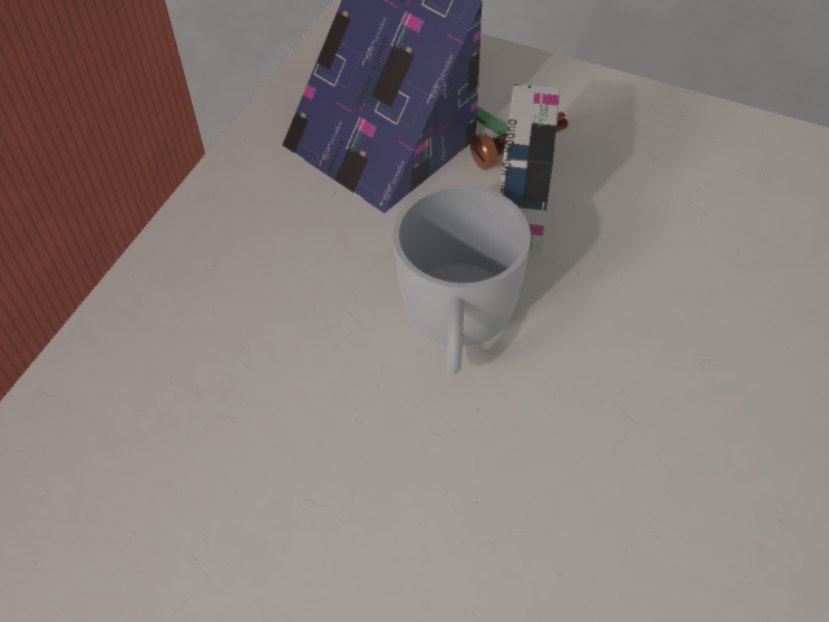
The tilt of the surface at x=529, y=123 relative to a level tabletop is 0 degrees.
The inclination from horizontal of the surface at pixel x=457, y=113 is 90 degrees.
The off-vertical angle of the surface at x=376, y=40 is 40 degrees.
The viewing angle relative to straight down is 37 degrees.
